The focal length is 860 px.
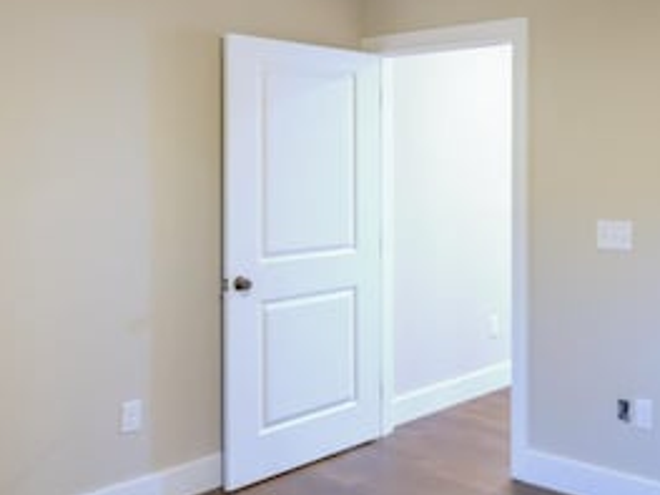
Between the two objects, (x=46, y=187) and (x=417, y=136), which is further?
(x=417, y=136)

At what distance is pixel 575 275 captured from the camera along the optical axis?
11.6 feet

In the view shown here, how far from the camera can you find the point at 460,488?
3.75m

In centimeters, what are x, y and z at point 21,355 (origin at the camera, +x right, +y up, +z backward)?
(-109, -40, -345)

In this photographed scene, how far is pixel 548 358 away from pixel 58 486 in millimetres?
2009

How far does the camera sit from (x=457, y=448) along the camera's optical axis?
14.2 feet

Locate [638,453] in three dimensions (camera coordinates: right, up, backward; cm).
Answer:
(126, -85, -333)

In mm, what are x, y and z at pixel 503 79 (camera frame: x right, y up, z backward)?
(1129, 1093, -5478)

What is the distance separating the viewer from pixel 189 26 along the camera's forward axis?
3.83 m

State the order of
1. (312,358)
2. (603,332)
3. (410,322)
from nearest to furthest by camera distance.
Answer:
(603,332)
(312,358)
(410,322)

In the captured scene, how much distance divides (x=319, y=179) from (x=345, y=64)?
1.87 feet

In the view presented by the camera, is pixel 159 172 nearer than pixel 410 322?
Yes

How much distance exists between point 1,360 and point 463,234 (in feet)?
9.03

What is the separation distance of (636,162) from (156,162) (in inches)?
77.4

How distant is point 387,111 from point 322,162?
0.52m

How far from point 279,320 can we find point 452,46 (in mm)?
1502

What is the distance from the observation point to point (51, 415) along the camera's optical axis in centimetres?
353

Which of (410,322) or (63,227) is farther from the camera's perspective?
(410,322)

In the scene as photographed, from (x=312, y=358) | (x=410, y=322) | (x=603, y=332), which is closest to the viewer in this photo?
(x=603, y=332)

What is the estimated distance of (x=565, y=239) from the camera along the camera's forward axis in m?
3.58

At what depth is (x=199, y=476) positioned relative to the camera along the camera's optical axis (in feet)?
12.9

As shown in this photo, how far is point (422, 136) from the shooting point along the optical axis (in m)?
4.99

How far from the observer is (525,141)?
3697mm
